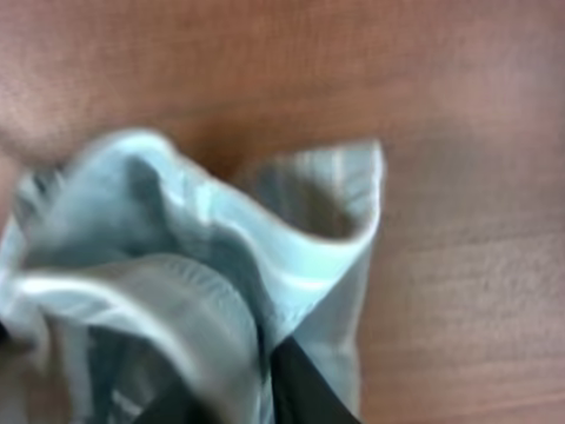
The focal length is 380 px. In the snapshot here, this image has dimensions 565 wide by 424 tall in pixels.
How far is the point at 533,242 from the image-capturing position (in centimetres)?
17.7

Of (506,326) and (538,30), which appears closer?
(538,30)

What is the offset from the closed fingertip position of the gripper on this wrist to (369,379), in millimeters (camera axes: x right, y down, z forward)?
(51, 50, 101)

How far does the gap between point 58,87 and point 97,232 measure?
2.25 inches

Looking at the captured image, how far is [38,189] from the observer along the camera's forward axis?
14.6 cm

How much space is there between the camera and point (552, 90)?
0.155 meters

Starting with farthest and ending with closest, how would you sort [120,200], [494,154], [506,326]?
[506,326] → [494,154] → [120,200]

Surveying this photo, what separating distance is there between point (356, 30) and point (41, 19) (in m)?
0.113

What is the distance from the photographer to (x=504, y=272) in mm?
181

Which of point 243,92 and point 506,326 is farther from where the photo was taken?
point 506,326

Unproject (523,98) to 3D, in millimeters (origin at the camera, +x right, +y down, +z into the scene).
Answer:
(93, -44, 155)

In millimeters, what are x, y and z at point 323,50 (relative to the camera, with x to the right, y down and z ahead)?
(15, -60, 142)

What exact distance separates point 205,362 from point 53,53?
0.413 ft

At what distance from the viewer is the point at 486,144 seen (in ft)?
0.523

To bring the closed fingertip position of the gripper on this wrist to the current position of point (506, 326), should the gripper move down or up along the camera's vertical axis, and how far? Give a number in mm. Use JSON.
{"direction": "down", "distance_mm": 21}

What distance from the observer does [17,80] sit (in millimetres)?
135

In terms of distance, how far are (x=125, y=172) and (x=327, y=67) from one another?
3.31 inches

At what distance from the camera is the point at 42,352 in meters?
0.145

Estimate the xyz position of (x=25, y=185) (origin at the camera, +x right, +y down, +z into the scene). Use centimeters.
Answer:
(-10.5, -1.1, 14.7)

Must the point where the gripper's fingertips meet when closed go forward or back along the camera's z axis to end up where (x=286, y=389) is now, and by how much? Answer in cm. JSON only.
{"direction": "back", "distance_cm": 2.5}

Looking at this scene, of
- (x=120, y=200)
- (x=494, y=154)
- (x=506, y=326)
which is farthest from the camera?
(x=506, y=326)

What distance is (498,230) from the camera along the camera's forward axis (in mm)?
173

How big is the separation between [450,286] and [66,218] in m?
0.166

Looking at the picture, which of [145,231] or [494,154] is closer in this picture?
[145,231]

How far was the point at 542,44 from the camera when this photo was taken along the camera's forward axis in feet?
0.487

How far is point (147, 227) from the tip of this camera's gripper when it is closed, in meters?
0.064
